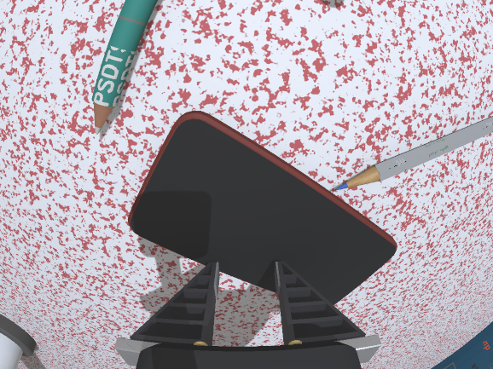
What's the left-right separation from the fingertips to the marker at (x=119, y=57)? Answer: 48 mm left
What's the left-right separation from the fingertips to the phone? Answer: 3 mm right
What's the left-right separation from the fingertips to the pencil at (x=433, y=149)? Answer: 97 mm right
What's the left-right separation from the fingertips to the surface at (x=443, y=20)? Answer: 97 mm right
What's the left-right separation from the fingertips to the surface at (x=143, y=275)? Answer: 69 mm left
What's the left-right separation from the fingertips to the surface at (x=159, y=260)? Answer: 54 mm left
